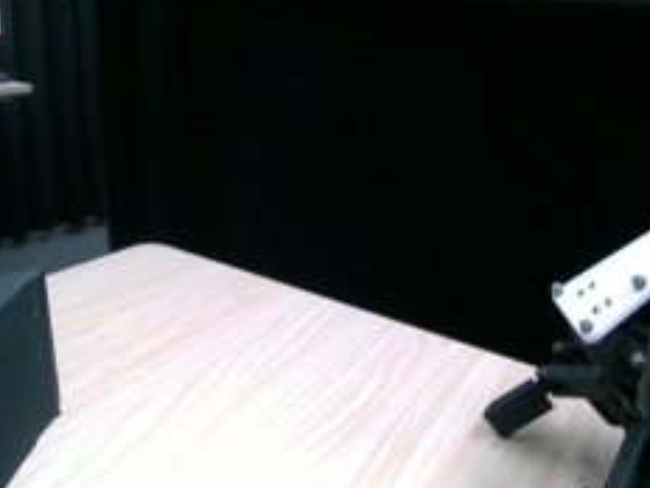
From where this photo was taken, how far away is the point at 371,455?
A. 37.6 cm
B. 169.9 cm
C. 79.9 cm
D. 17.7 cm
A
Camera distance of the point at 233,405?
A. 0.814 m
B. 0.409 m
B
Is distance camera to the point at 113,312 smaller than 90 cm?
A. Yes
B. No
A
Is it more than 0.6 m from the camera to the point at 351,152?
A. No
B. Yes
B
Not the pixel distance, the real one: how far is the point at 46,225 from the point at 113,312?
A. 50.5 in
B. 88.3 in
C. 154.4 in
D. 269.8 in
B
